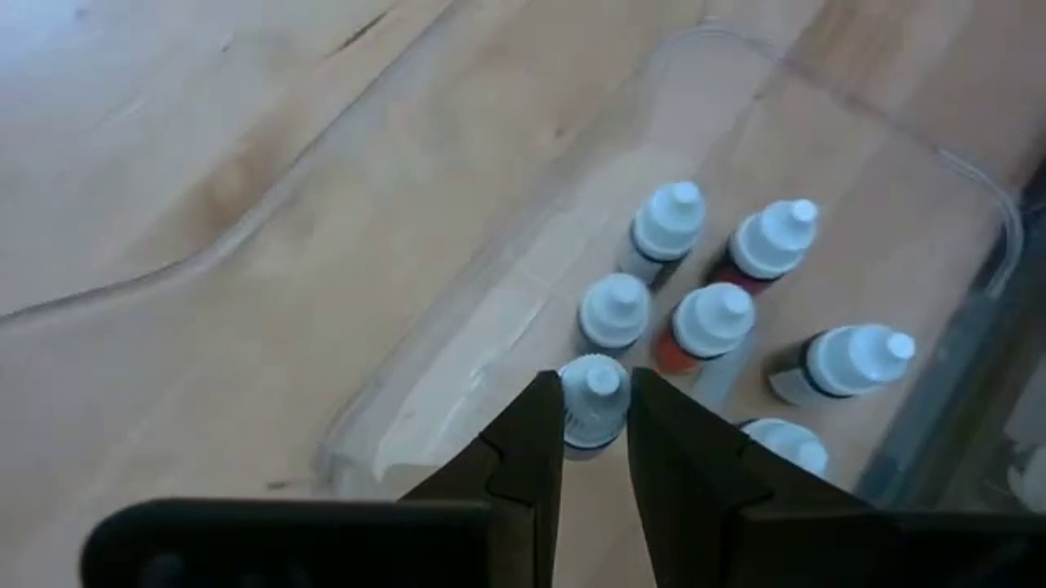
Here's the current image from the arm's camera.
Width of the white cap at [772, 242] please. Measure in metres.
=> roughly 0.023 metres
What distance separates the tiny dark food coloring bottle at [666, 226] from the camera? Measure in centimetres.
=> It's 14.2 centimetres away.
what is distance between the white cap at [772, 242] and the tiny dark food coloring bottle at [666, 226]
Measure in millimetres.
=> The distance is about 27 millimetres.
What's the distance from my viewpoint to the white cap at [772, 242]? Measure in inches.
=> Estimated at 5.4 inches.
